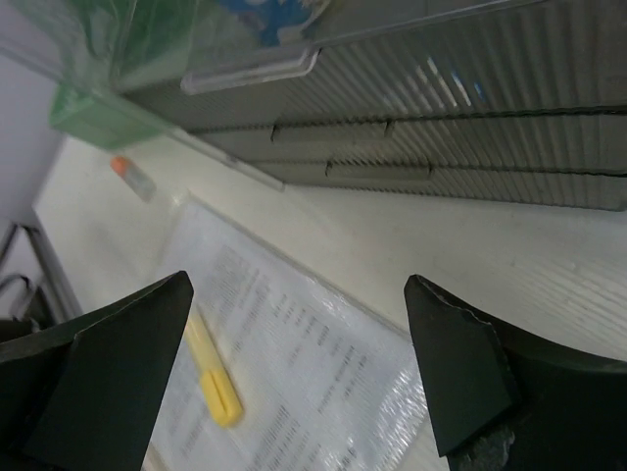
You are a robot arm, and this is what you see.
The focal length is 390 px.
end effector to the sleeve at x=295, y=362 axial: 29 mm
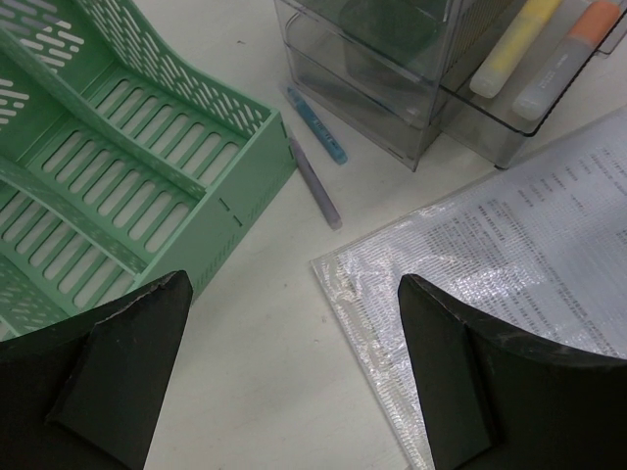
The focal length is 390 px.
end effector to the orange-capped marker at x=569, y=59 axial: 215 mm
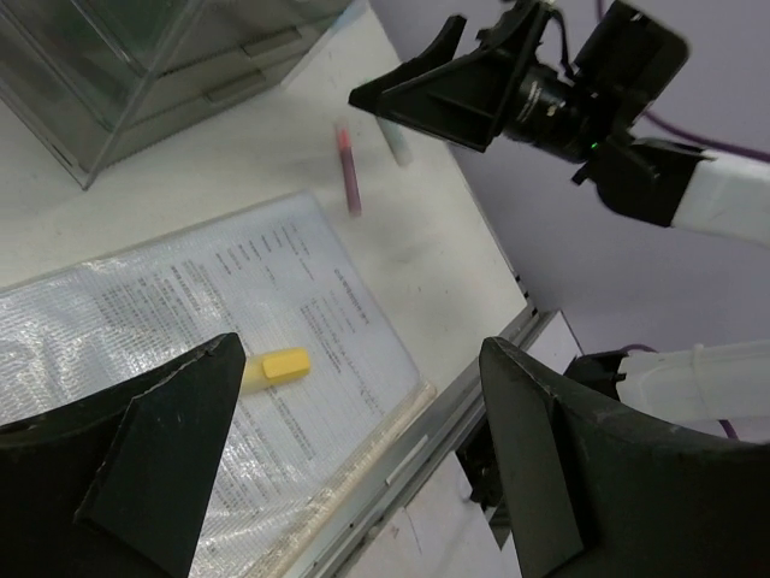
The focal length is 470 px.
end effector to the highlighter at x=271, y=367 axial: 92 mm
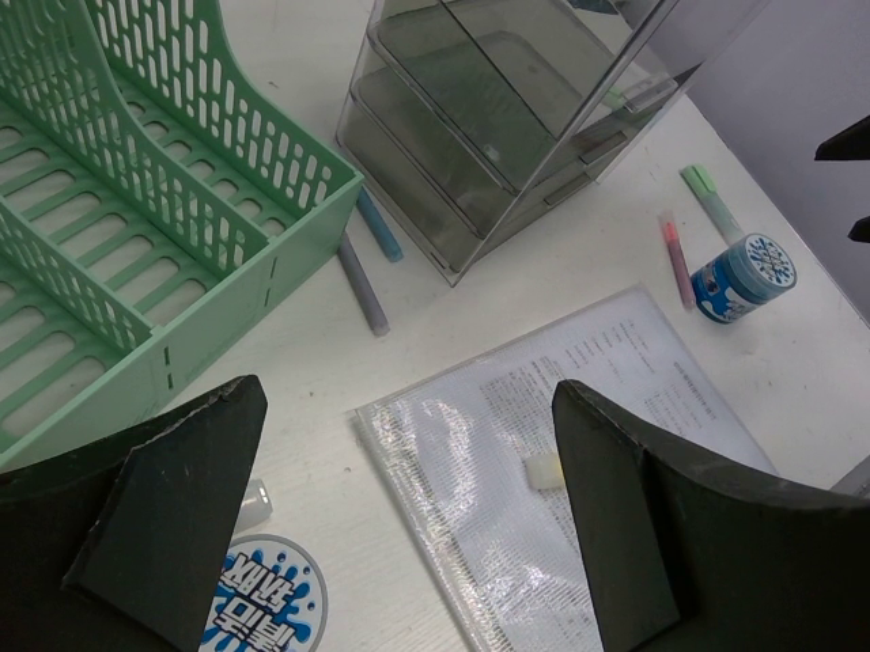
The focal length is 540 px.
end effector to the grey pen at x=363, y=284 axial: 199 mm
